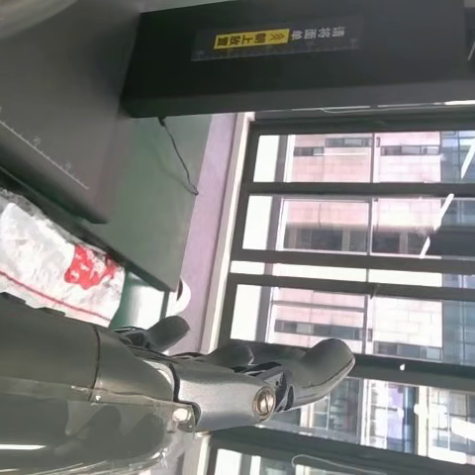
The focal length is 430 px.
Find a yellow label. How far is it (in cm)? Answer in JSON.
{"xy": [269, 37], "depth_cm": 49.2}
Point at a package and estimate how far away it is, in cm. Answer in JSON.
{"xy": [37, 269], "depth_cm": 44.3}
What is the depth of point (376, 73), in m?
0.444
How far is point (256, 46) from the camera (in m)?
0.493
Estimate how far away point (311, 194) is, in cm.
280.4
